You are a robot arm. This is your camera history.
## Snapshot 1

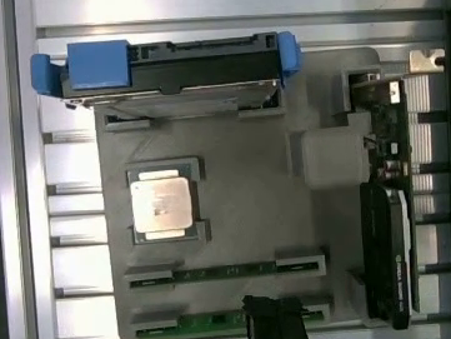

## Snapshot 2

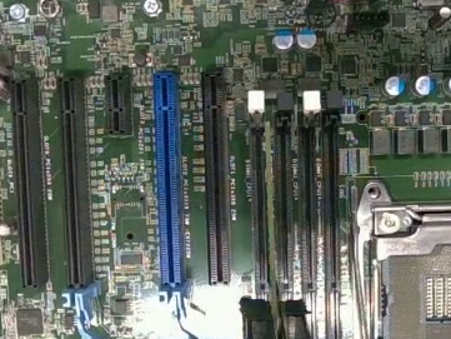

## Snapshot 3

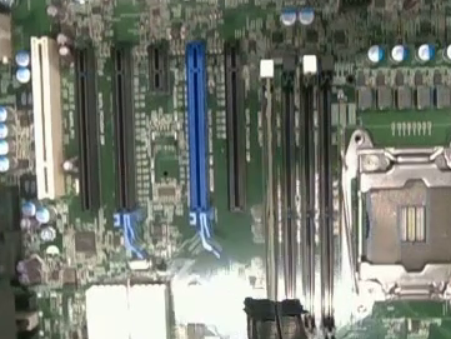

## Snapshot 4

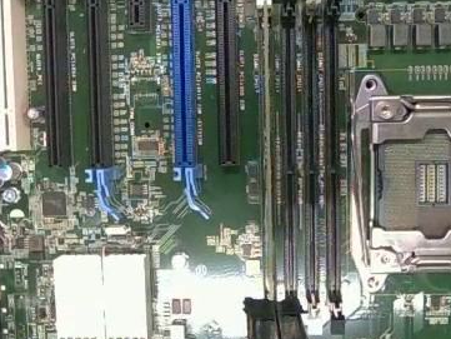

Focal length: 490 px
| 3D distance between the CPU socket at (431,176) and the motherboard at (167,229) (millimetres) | 128 |
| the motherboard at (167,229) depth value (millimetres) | 242 |
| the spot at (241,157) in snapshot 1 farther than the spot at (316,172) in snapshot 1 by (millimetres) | 139 |
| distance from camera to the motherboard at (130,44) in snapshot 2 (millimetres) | 215 |
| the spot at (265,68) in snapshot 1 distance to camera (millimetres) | 219 |
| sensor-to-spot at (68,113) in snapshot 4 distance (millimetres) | 242 |
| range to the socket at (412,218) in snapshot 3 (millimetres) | 264 |
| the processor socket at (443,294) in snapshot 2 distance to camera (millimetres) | 209 |
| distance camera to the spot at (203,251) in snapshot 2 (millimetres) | 218 |
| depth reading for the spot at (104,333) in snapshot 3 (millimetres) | 279 |
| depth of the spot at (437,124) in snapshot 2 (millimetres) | 206 |
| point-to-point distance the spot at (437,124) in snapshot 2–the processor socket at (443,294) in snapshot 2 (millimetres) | 74 |
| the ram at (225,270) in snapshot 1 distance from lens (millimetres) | 370 |
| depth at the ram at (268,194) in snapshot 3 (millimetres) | 272 |
